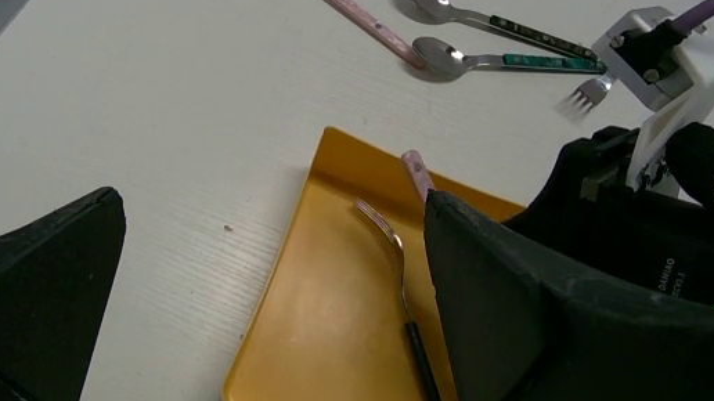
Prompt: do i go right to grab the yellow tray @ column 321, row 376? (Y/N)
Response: Y

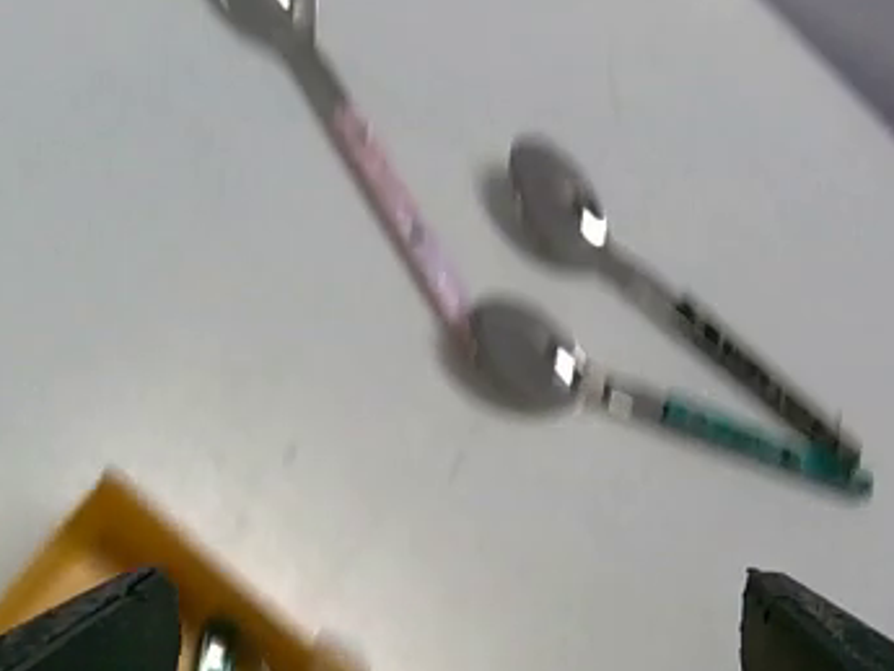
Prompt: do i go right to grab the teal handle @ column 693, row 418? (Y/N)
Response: Y

